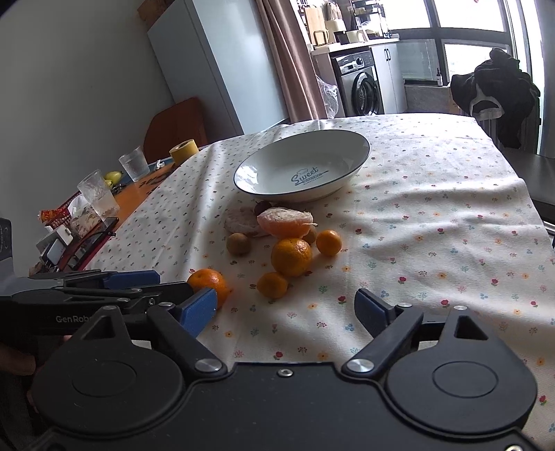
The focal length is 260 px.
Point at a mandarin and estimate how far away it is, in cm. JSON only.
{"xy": [207, 279], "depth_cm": 23.2}
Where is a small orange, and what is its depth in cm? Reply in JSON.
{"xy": [272, 284], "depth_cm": 22.6}
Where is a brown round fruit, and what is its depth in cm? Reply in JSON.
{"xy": [239, 243], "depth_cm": 28.7}
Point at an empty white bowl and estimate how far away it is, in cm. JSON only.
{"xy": [277, 166], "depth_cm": 43.1}
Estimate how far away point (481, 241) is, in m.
0.200
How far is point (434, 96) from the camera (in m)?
2.099
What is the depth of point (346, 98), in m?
1.613
